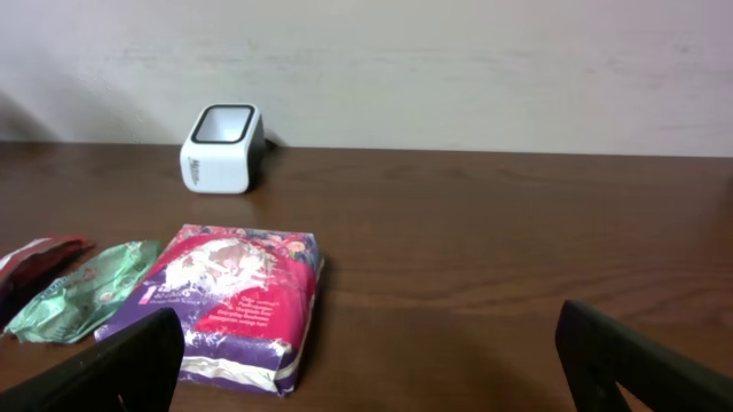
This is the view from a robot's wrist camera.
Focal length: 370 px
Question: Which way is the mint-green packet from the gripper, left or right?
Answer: Left

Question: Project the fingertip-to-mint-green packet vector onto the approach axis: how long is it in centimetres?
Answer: 16.1cm

